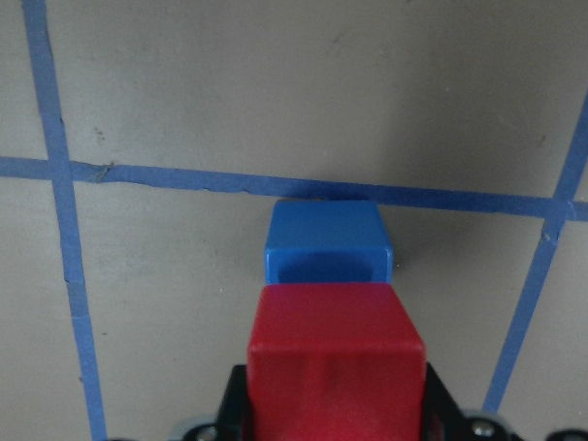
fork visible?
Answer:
No
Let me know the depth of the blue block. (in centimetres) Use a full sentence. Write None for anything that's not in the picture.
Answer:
The picture puts the blue block at a depth of 17.3 cm.
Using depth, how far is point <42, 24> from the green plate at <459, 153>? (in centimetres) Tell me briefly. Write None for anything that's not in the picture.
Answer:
None
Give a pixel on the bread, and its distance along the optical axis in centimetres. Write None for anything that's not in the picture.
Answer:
None
